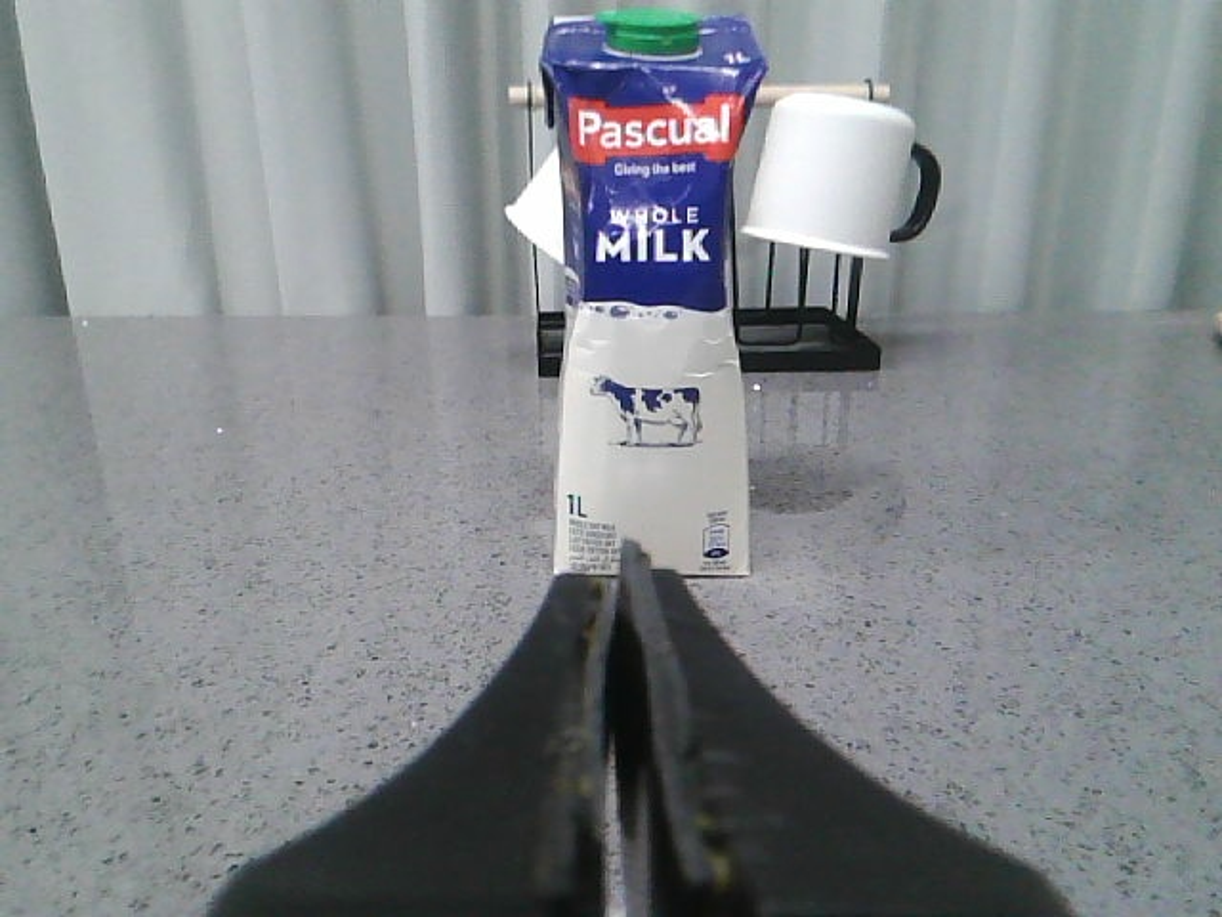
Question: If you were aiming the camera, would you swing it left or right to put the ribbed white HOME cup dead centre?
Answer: right

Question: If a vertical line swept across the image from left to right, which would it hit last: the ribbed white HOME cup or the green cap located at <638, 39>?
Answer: the ribbed white HOME cup

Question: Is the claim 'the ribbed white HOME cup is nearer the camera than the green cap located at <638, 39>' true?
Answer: no

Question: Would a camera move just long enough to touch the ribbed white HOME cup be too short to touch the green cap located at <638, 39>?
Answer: no

